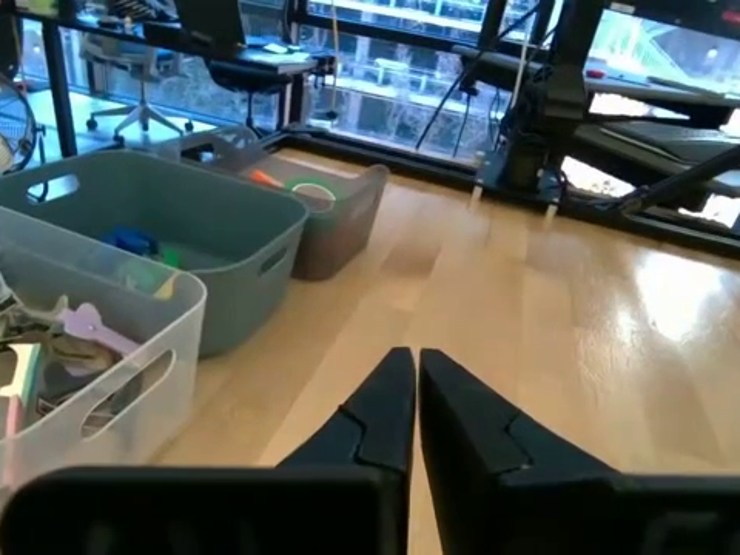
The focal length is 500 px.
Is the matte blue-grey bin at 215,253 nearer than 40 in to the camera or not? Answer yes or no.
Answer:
yes
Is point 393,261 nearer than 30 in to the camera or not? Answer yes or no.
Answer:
yes
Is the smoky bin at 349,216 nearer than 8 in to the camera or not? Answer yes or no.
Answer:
no
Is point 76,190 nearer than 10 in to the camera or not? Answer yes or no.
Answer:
no
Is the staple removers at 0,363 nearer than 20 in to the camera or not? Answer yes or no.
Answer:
yes
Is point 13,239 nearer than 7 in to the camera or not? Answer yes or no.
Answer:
no
